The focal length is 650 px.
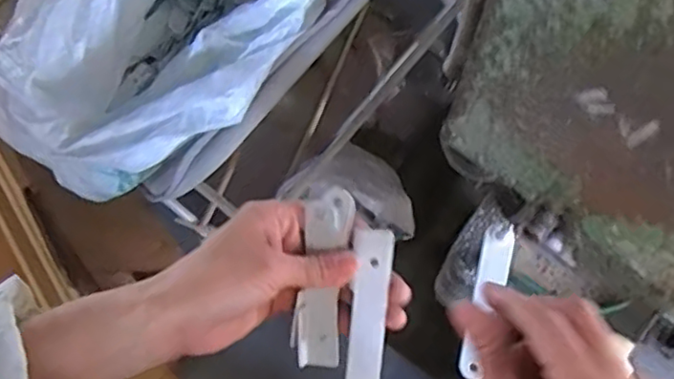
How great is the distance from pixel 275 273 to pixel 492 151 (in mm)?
193

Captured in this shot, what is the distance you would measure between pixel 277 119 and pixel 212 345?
39.33 inches

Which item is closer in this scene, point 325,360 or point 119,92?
point 325,360

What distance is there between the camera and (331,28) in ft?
2.025

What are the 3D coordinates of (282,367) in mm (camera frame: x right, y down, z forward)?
(-108, 353, 1285)

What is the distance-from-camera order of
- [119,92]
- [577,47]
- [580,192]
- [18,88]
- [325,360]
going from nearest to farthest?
[577,47]
[580,192]
[325,360]
[18,88]
[119,92]

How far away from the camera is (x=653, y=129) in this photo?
13.0 cm

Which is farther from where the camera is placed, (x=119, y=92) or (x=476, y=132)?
(x=119, y=92)

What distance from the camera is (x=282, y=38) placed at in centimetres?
58.4

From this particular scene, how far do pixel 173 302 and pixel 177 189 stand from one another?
268 millimetres

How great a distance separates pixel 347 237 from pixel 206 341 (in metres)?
0.099

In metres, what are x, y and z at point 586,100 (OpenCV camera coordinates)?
(0.053, -0.019, 0.136)

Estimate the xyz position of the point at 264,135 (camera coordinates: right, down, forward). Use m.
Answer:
(-0.150, -0.113, 1.339)

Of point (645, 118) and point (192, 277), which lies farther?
point (192, 277)

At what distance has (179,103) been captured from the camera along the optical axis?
562 mm

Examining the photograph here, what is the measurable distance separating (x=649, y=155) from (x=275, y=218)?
0.259 m

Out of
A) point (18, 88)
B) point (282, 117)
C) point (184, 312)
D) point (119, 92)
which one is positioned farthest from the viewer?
point (282, 117)

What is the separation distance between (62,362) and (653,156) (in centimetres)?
31.5

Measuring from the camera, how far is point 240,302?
352mm

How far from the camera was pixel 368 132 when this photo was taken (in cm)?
151.6

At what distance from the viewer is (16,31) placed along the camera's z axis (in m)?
0.606

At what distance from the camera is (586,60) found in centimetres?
12.6

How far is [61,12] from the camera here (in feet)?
1.921
